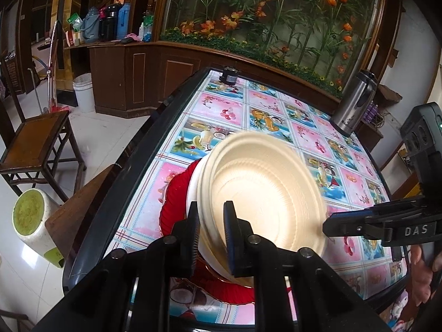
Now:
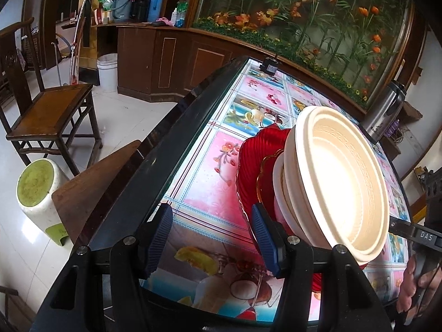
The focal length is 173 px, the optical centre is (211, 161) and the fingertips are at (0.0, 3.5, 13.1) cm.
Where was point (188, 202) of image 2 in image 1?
[137, 230]
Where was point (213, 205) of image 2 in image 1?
[156, 230]
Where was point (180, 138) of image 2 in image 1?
[131, 173]
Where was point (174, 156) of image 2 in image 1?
[125, 192]
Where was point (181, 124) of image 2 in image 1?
[134, 158]
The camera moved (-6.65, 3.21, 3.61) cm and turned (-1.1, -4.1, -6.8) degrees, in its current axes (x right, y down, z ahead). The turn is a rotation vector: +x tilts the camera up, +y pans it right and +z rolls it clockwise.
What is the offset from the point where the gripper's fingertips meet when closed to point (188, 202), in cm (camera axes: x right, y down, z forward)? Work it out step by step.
Same point in image 1: (137, 230)
Lens distortion: too large to triangulate
Estimated depth ≈ 16.3 cm
Right of the camera = (x - centre x) · depth / focal length = (188 - 211) · 16.3 / 173 = -2.2 cm
Down from the camera = (y - centre y) · depth / focal length = (202 - 161) · 16.3 / 173 = 3.9 cm
From the fingertips = (right, down, depth) - fingertips = (-2.2, 3.9, 16.3) - (0.0, 3.5, 13.1) = (-2.2, 0.4, 3.2) cm
Would the fingertips close on that exact spot? no
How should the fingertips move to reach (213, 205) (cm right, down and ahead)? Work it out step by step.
Same point in image 1: (156, 230)
Lens distortion: too large to triangulate
Estimated depth ≈ 16.8 cm
Right of the camera = (x - centre x) · depth / focal length = (213 - 211) · 16.8 / 173 = 0.2 cm
Down from the camera = (y - centre y) · depth / focal length = (205 - 161) · 16.8 / 173 = 4.3 cm
From the fingertips = (right, down, depth) - fingertips = (0.2, 4.3, 16.8) - (0.0, 3.5, 13.1) = (0.2, 0.8, 3.7) cm
Would the fingertips close on that exact spot? no
